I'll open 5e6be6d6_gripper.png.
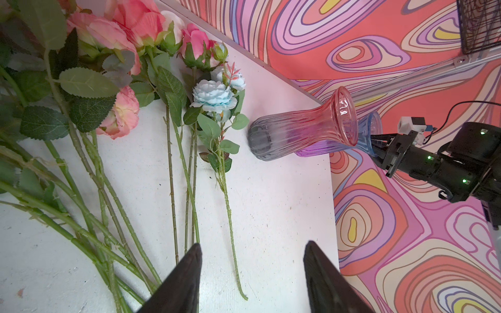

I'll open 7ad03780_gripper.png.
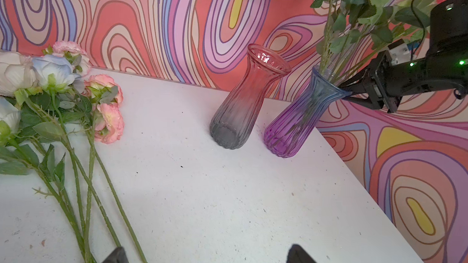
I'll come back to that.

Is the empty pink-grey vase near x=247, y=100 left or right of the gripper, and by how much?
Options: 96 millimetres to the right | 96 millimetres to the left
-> 96 millimetres to the right
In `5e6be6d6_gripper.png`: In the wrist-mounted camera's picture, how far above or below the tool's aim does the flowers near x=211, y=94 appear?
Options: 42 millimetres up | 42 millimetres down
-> 42 millimetres up
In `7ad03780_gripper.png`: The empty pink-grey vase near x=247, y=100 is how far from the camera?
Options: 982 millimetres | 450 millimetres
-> 450 millimetres
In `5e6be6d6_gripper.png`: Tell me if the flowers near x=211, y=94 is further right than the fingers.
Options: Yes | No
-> No
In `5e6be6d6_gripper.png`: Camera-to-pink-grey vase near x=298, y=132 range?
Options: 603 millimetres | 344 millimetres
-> 344 millimetres
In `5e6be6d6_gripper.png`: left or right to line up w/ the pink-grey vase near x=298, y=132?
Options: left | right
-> right
